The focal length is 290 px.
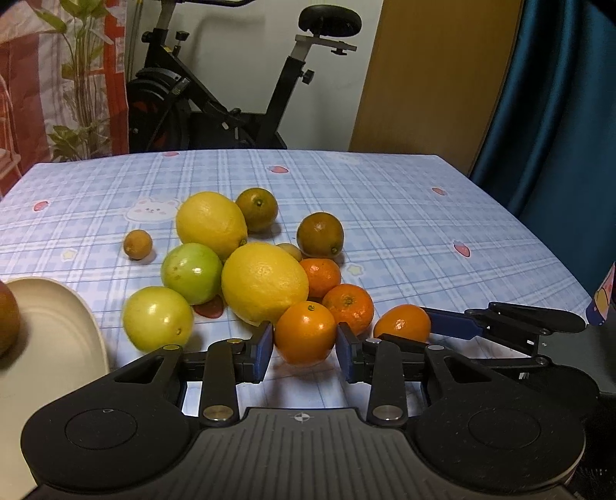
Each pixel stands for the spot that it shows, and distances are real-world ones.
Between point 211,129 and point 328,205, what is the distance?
877mm

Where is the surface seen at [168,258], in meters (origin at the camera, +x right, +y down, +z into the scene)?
(-0.091, 0.000, 0.181)

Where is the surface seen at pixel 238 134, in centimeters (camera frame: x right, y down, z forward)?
(-22.6, -44.3, 93.4)

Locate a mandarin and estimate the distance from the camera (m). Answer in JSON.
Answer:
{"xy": [305, 333], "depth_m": 0.137}

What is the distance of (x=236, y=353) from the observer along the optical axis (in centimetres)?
10.2

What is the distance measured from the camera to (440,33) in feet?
1.366

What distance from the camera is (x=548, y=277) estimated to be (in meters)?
0.312

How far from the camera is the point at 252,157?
420mm

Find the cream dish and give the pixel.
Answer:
(58,331)

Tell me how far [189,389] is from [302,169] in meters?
0.341

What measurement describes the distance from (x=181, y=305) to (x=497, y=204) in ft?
1.847

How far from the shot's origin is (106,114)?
75.9 cm

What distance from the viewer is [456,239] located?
0.334 m

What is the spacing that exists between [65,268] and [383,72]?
2.164ft

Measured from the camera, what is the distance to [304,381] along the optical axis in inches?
6.96

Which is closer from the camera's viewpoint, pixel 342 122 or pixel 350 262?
pixel 350 262

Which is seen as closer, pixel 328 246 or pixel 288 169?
pixel 328 246

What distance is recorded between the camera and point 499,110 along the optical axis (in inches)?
18.82

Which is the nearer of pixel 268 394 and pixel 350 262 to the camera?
pixel 268 394
